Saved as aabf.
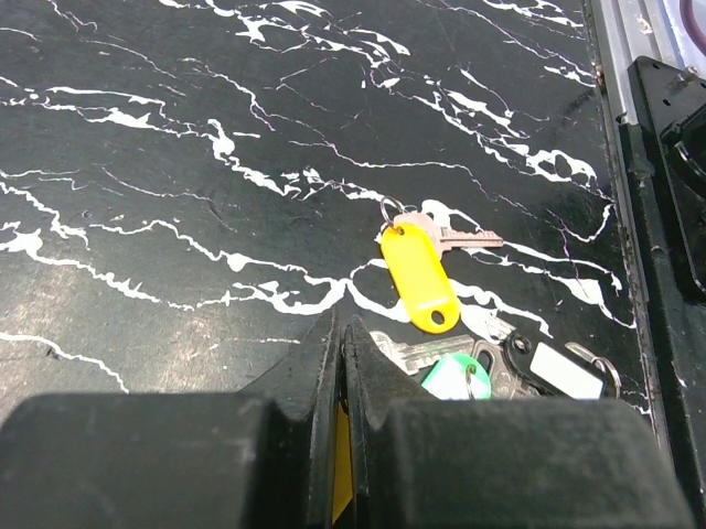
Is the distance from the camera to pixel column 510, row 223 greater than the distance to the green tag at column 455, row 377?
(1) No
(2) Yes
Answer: 2
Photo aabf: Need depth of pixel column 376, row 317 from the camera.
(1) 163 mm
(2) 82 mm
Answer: 1
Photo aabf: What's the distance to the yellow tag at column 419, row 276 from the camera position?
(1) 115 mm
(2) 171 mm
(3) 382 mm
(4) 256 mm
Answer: 2
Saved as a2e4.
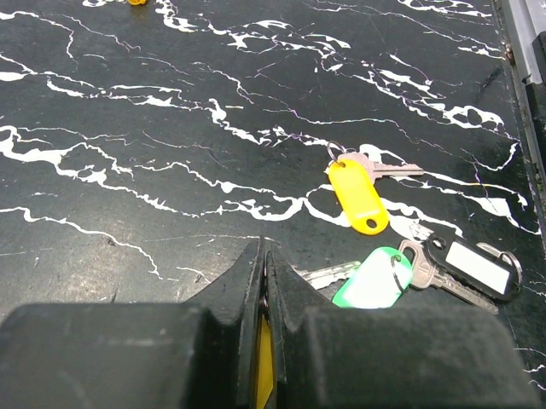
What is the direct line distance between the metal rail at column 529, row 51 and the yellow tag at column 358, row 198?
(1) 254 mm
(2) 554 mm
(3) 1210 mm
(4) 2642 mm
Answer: 1
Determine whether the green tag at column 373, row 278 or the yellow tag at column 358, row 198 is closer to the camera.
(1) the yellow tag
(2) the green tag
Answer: 2
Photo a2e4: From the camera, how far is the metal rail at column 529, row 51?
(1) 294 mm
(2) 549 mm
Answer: 1
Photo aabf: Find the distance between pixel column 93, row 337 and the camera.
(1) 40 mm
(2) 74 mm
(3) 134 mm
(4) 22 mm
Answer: 3
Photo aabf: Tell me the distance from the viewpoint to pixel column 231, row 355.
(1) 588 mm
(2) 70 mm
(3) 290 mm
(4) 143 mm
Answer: 4
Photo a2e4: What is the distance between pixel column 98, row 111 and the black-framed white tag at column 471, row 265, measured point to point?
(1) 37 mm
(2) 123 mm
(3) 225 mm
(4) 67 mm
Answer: 3
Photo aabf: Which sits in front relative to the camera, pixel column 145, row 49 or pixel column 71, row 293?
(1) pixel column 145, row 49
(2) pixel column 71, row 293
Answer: 2
